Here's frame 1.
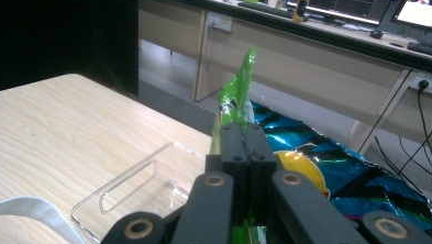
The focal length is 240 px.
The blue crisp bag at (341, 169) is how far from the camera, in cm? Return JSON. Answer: {"estimate_cm": 16.6}
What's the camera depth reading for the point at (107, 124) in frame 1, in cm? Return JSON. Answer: {"estimate_cm": 47.1}
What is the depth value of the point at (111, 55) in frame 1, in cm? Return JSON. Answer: {"estimate_cm": 144.3}
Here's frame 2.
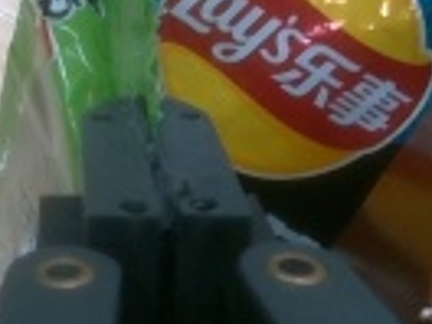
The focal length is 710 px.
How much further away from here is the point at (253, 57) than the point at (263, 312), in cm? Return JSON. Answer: {"estimate_cm": 9.3}
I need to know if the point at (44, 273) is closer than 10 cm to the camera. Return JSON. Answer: {"estimate": true}
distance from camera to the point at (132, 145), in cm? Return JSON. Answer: {"estimate_cm": 9.5}
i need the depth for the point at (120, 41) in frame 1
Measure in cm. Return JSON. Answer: {"estimate_cm": 137.1}
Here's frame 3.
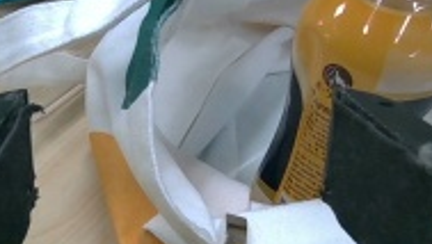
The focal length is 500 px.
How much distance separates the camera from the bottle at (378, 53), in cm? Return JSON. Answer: {"estimate_cm": 17.7}
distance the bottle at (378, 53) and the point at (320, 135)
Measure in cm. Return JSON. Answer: {"estimate_cm": 4.5}
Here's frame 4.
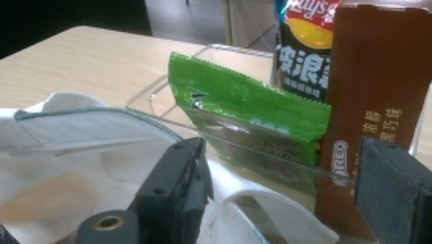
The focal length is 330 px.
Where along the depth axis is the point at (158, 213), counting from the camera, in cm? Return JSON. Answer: {"estimate_cm": 7.1}
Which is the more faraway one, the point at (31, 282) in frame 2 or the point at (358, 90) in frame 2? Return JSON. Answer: {"estimate": "point at (358, 90) in frame 2"}
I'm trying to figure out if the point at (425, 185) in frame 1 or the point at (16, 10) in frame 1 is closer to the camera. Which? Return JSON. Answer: {"estimate": "point at (16, 10) in frame 1"}
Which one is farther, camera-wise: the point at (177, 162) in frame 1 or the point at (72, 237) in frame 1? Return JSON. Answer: {"estimate": "point at (177, 162) in frame 1"}
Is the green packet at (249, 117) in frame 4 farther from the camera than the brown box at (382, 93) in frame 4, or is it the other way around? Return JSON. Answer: {"estimate": "green packet"}
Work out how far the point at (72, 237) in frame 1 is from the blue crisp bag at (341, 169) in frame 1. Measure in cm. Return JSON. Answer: {"estimate_cm": 25.1}
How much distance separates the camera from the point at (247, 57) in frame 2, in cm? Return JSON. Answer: {"estimate_cm": 16.2}
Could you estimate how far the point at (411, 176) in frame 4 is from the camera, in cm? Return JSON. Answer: {"estimate_cm": 7.0}
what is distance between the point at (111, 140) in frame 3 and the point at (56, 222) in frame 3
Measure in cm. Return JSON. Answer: {"estimate_cm": 6.2}
